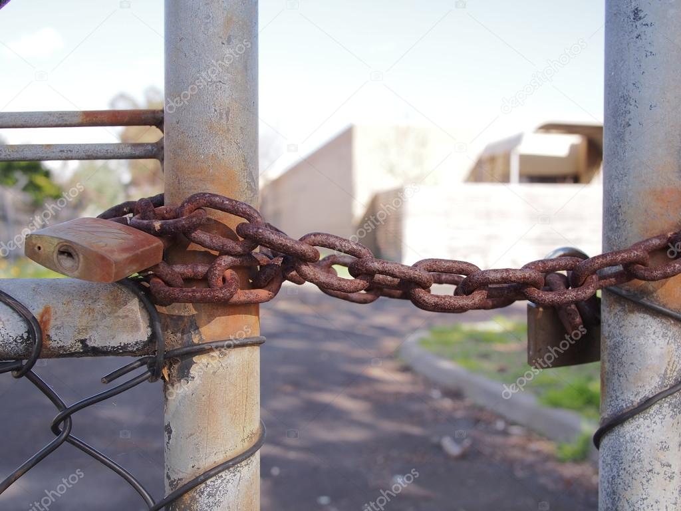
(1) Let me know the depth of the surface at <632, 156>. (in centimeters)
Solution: I'd say 39.1 cm.
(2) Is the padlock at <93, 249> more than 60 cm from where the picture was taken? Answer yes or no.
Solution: no
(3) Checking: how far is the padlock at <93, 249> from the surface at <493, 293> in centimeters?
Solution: approx 17.5 cm
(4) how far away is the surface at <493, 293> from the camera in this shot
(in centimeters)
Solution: The depth is 39.5 cm.
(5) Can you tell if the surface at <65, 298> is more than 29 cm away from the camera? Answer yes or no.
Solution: yes
